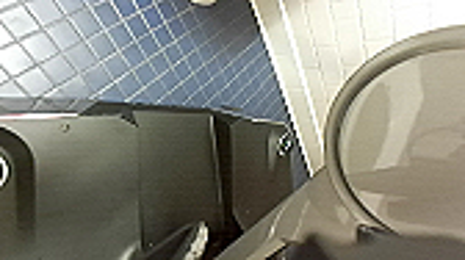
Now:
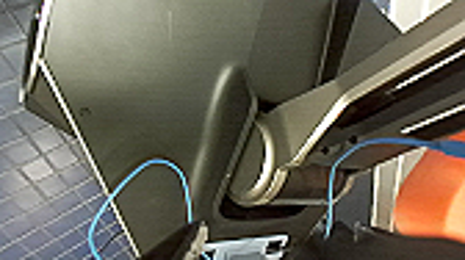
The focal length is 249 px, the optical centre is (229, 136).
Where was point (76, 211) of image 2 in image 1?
out of view
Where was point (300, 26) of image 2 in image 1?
[186, 166]
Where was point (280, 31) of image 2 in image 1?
[168, 182]
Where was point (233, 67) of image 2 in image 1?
[127, 255]
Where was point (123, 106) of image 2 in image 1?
out of view
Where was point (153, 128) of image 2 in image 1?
out of view
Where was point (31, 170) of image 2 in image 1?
out of view
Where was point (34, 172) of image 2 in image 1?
out of view
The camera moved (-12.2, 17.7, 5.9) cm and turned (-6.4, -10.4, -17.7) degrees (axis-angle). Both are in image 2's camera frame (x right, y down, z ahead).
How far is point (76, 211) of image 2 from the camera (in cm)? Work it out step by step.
In image 1: out of view, so can't triangulate
Depth ≈ 61.3 cm
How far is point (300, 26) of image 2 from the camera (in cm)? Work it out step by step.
In image 1: (186, 166)
Lens distortion: small
With the camera's turn undone = (186, 166) rotated by (6.4, 10.4, 17.7) degrees = (228, 131)
Disparity in y = 131 - 26 = 105 px
Pixels from centre = 131 - 136 = -5 px
Depth = (focal length * move down - pixels from centre * move ahead) / disparity = (249 * 17.7 - (-5) * 5.9) / 105 = (4407.3 - (-29.5)) / 105 = 4436.8 / 105 = 42.3 cm
